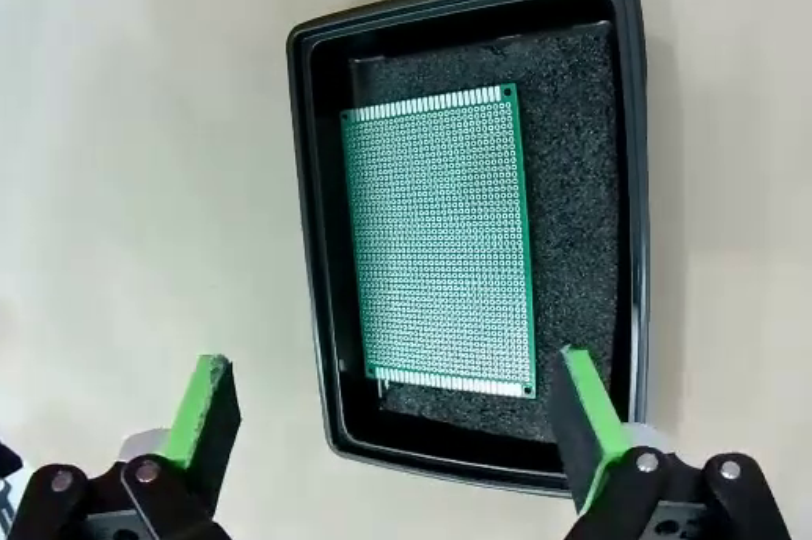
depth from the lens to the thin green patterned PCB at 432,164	9 inches
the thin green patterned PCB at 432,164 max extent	5 inches
